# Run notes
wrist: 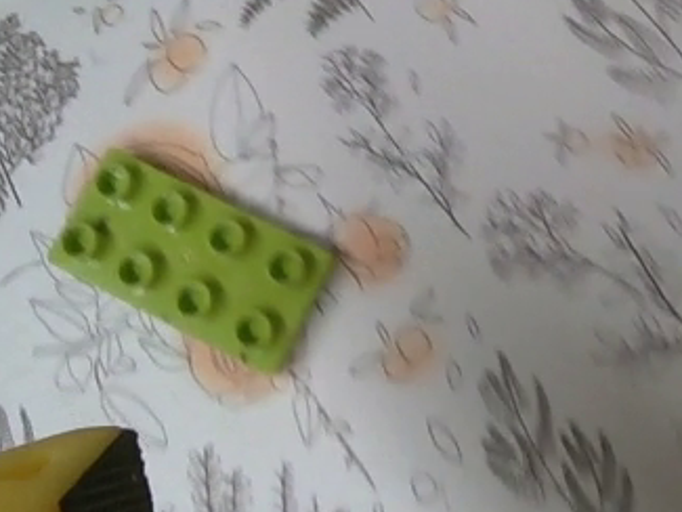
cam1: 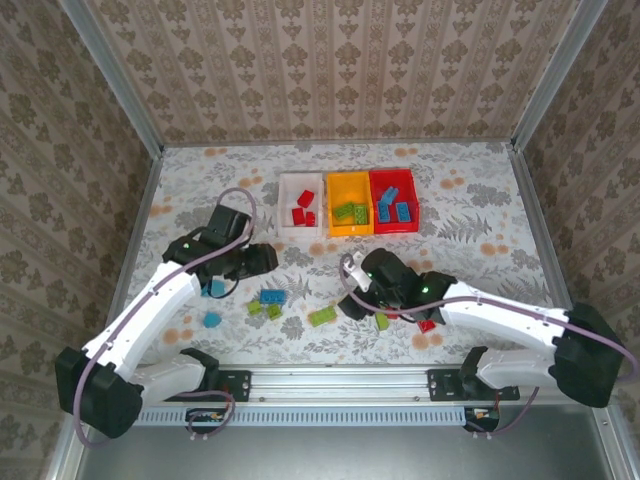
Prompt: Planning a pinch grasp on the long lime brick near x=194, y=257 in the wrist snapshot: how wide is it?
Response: 3.3 cm

